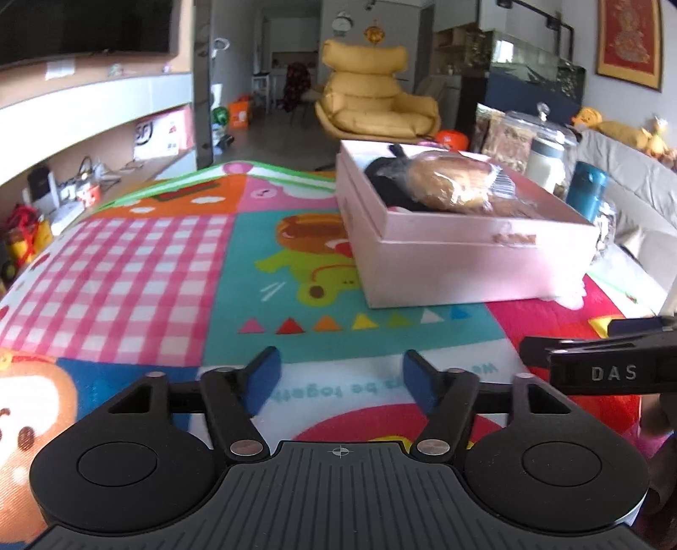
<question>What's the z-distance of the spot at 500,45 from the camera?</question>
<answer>59.5 in</answer>
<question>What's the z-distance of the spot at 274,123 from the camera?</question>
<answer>144.7 in</answer>
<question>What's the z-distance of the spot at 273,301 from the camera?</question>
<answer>8.1 in</answer>
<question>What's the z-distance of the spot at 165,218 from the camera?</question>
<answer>11.7 in</answer>
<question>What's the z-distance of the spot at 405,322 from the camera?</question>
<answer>7.8 in</answer>
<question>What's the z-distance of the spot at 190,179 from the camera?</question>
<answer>15.7 in</answer>
